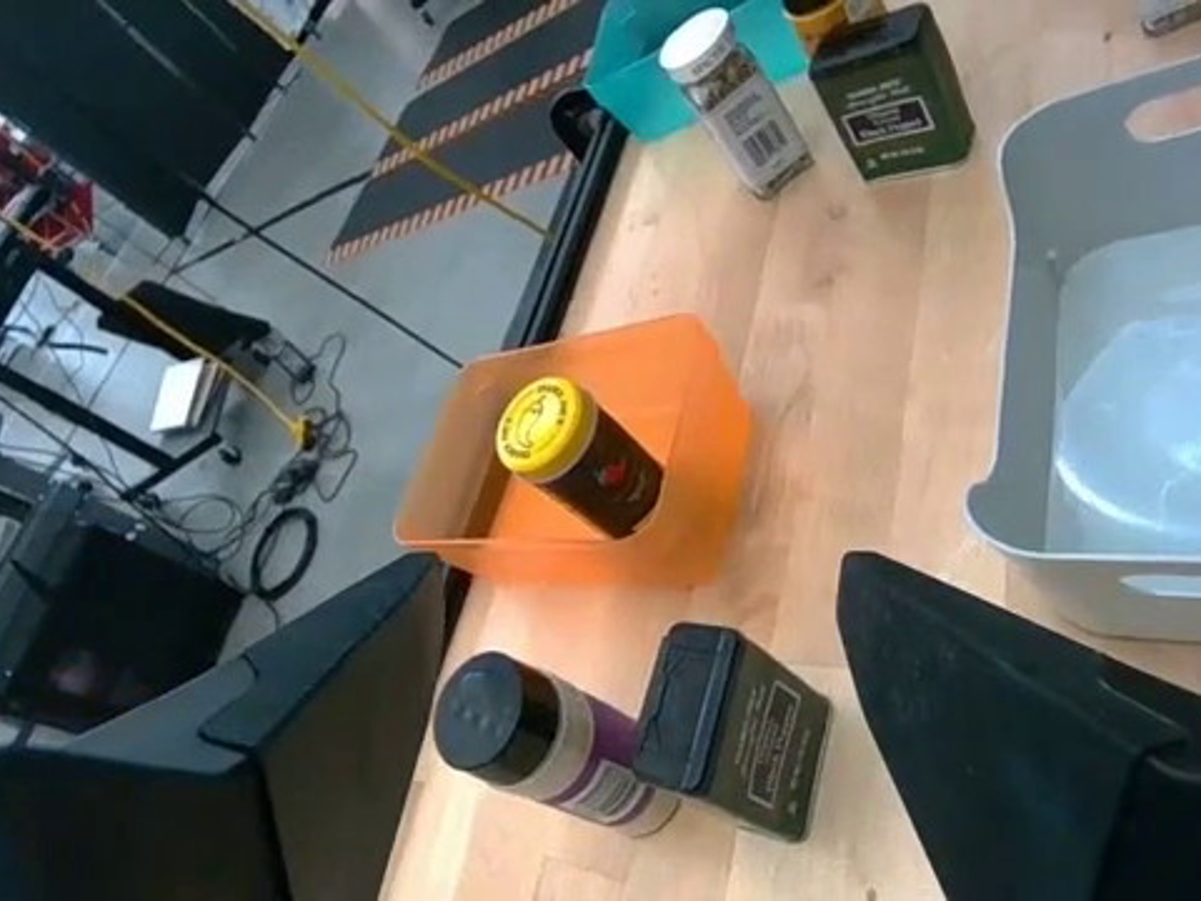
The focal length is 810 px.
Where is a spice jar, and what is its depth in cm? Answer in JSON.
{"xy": [714, 66], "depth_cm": 45.0}
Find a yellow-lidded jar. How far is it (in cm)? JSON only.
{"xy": [564, 446], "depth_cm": 34.6}
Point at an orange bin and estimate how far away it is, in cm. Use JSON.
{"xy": [474, 516], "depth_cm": 50.2}
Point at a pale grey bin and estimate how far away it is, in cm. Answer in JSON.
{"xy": [1164, 496], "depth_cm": 29.0}
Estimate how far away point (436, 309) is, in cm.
255.3
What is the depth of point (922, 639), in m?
0.09
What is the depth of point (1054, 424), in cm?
32.8
